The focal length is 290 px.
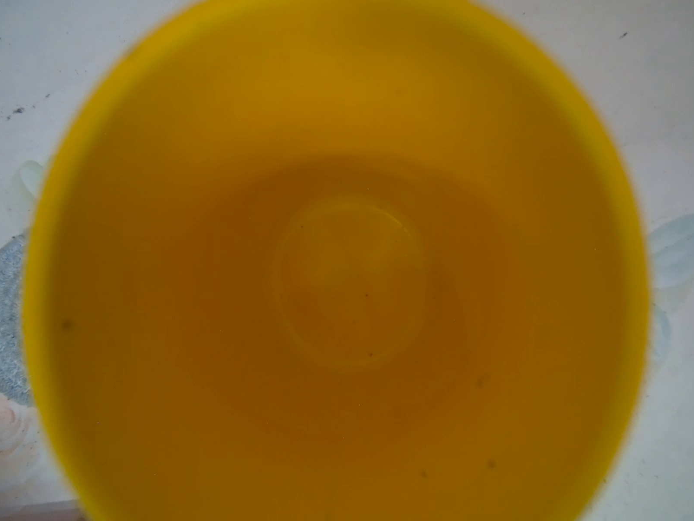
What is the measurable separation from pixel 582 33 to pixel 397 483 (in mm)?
247

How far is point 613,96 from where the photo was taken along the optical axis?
0.580 ft

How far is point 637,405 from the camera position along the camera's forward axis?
6.53 inches

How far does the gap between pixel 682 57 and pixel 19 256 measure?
0.426m

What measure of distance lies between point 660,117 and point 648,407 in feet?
0.525

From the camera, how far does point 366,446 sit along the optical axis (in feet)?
0.243

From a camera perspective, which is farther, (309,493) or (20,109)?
(20,109)

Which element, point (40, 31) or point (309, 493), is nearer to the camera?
point (309, 493)

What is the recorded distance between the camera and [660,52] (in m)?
0.176

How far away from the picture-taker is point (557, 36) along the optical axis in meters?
0.181

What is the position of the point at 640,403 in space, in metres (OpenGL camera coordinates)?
(0.174, -0.079, -0.166)

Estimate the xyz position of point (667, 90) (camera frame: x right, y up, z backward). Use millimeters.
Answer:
(188, 93, -175)

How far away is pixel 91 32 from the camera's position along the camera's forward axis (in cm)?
20.6

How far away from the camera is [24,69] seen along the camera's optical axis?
0.208 metres

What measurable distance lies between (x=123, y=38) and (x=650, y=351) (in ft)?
1.245

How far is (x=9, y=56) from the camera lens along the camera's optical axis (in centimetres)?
21.0

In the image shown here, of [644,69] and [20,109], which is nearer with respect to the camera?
[644,69]
